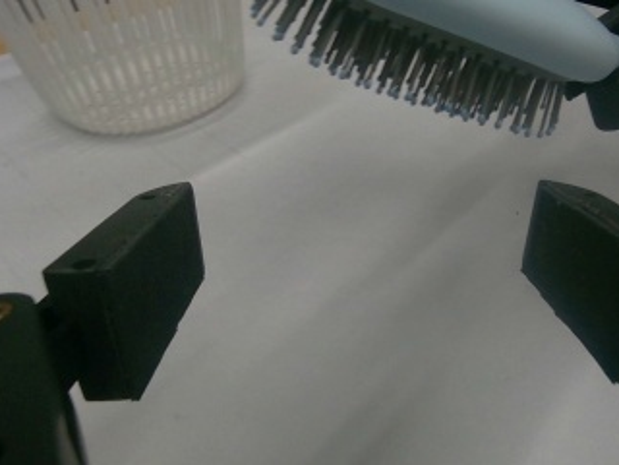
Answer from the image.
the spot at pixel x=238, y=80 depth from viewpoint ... 0.285 m
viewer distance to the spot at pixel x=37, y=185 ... 0.231 m
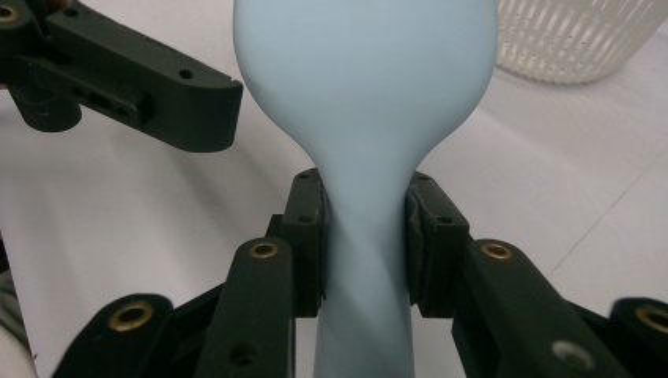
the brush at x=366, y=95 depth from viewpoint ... 0.076 m
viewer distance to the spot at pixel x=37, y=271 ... 0.177 m
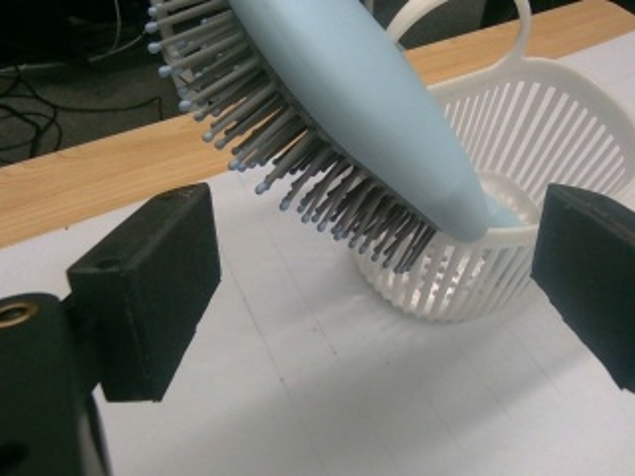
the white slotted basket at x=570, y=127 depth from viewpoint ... 0.225 m
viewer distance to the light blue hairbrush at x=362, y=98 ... 0.081 m
